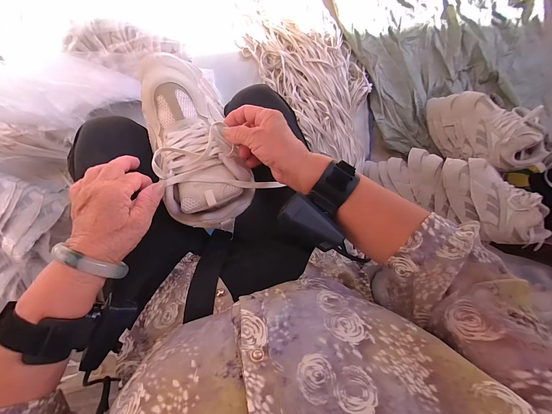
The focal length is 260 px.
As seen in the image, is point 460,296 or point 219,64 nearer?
point 460,296

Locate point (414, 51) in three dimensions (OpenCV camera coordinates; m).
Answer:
(0.473, -0.537, 0.910)

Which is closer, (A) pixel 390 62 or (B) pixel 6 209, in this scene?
(B) pixel 6 209

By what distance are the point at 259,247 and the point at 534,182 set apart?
90.7 cm

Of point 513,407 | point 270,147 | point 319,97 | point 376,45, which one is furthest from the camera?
point 376,45

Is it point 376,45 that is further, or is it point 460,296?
point 376,45

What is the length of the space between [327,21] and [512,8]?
2.402 ft

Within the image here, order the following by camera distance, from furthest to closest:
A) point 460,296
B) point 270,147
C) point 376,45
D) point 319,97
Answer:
point 376,45, point 319,97, point 270,147, point 460,296

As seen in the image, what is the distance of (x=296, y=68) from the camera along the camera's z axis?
79.2 cm

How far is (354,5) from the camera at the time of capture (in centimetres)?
89.3

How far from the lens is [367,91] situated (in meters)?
0.832

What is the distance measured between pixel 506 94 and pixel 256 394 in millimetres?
1254

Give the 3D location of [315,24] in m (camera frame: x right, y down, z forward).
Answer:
(0.126, -0.599, 0.856)

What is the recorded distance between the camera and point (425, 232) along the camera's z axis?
248 mm

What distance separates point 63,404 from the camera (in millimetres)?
234

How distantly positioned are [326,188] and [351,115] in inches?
26.31

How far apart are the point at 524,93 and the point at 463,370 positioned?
1.420m

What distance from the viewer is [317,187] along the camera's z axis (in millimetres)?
277

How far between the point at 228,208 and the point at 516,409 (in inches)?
12.01

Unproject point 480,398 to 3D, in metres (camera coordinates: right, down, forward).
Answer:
(0.125, 0.117, 0.163)

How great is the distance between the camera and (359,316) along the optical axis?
0.225m

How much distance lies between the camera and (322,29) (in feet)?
2.818

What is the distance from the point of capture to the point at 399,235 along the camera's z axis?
0.257m
